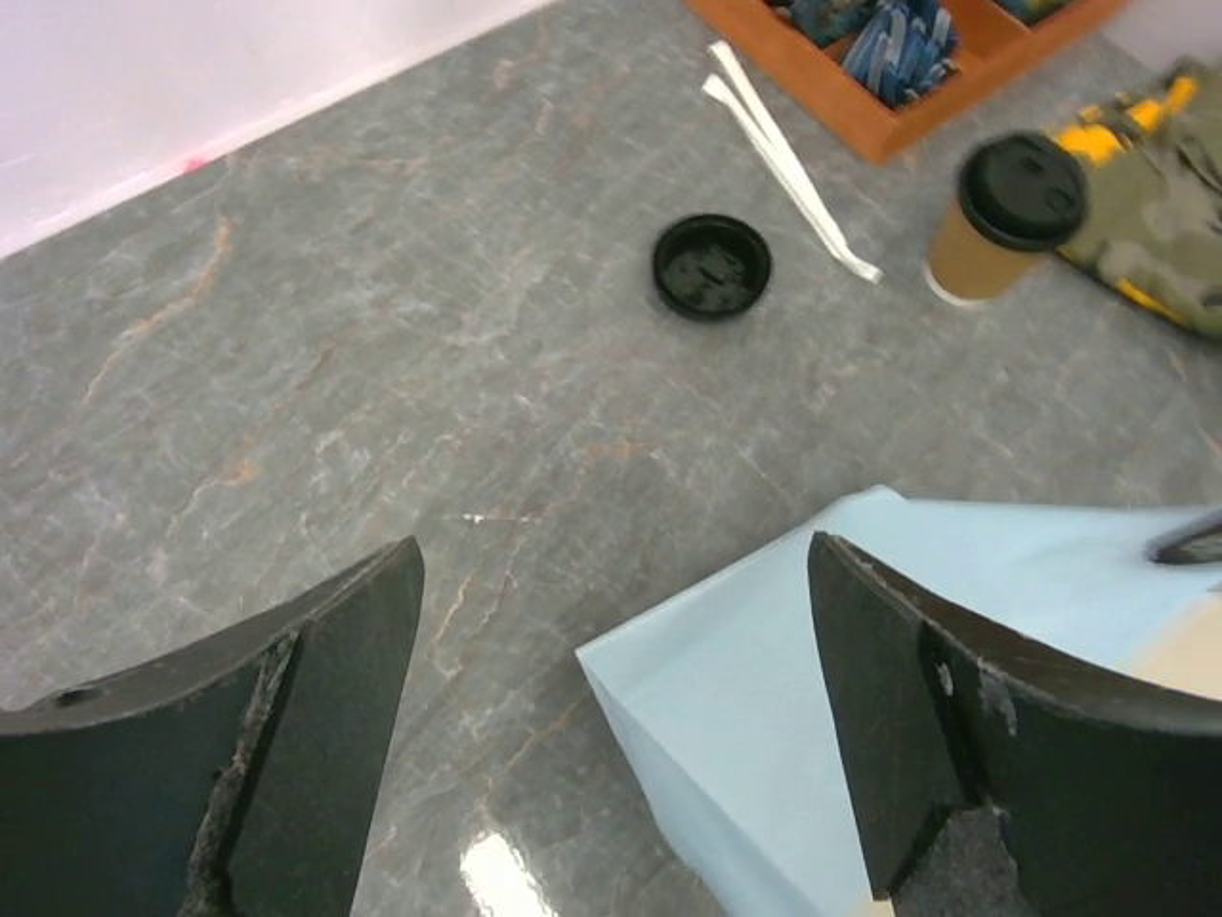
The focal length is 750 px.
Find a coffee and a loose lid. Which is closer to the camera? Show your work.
Coffee: pixel (1007, 213), depth: about 47.6 cm
Loose lid: pixel (709, 262), depth: about 57.2 cm
Comparison: 47.6 < 57.2
Answer: coffee
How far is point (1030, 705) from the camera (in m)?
0.071
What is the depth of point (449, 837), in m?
0.419
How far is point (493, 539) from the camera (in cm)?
48.9
